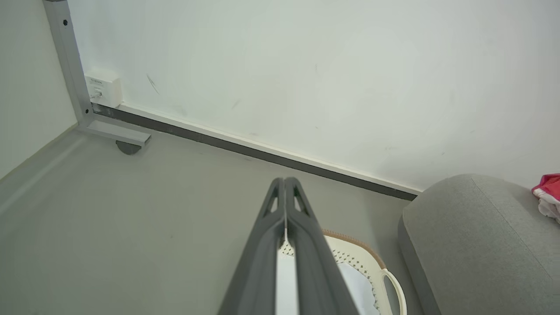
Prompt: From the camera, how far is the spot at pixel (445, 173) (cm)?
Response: 84.5 cm

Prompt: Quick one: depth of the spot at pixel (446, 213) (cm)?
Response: 53.7 cm

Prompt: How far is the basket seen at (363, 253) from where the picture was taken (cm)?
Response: 50.3 cm

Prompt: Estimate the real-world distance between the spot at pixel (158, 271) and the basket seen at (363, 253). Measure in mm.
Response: 470 mm

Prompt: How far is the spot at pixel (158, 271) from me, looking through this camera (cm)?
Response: 46.3 cm

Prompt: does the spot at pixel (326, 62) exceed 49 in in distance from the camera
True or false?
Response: false

